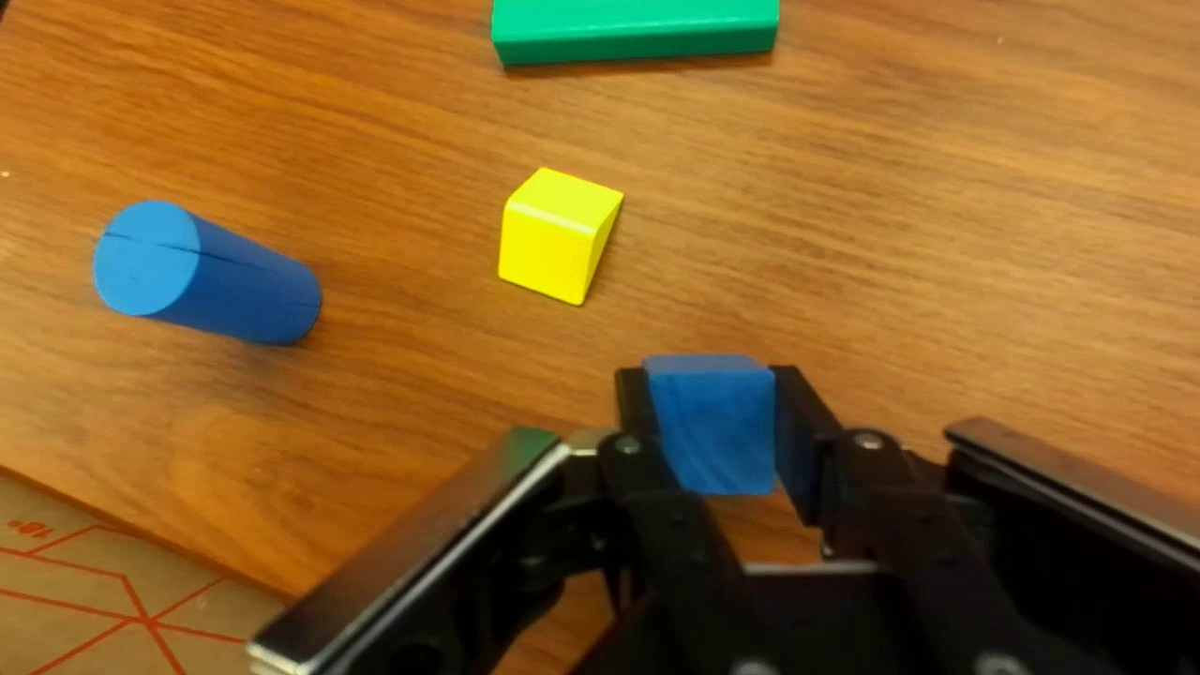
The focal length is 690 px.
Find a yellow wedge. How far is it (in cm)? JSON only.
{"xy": [554, 238], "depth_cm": 20.4}
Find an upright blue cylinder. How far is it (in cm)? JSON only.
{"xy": [212, 276], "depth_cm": 17.7}
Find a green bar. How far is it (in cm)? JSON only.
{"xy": [637, 34], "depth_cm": 21.4}
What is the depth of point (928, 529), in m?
0.096
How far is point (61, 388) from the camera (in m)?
0.238
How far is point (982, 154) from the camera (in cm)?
20.7
